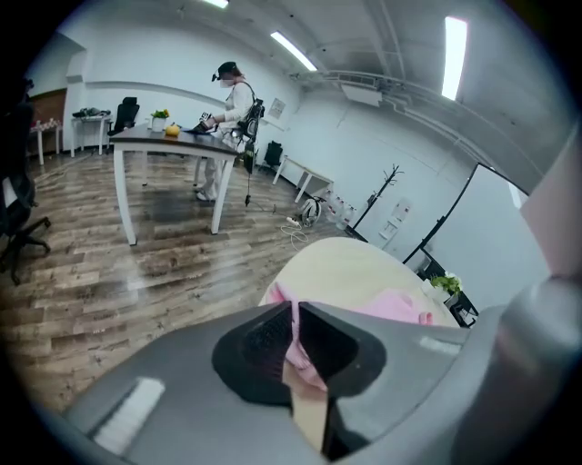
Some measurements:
Behind pixel 336,274, at a greater camera distance, sits pixel 236,199, by 1.63 meters.
Taking depth into account, pixel 312,202 and pixel 396,142 are 2.34 meters apart.
Looking through the camera, pixel 396,142 is about 2.13 meters away.
